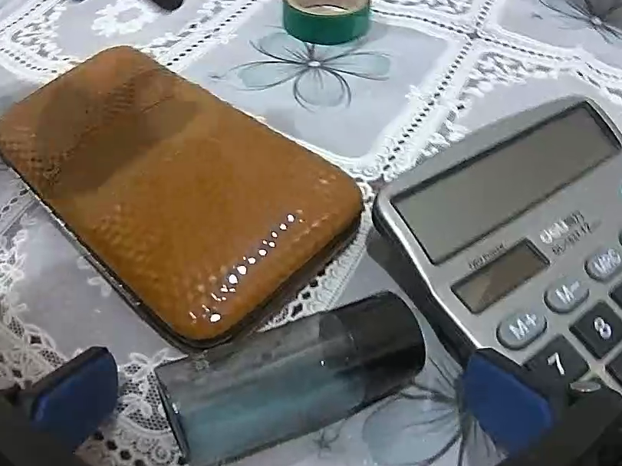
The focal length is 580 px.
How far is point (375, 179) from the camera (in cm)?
21.8
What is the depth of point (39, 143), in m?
0.213
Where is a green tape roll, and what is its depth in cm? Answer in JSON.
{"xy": [327, 8], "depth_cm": 28.5}
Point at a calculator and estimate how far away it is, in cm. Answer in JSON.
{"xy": [582, 261], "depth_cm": 17.2}
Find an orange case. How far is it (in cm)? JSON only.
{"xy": [179, 192], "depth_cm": 19.0}
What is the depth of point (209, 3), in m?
0.317
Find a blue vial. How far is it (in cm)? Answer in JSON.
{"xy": [294, 384], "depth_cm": 12.1}
